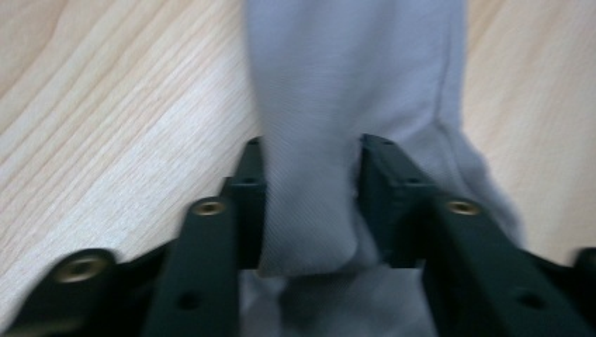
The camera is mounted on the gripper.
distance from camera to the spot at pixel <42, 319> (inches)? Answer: Roughly 1.9 in
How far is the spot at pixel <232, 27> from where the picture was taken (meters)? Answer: Roughly 0.143 m
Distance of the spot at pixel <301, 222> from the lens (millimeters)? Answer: Roughly 89 mm
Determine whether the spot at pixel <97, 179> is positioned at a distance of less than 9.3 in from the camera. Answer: Yes
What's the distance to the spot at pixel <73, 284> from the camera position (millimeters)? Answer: Roughly 55 mm
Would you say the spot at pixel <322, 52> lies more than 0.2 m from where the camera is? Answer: No
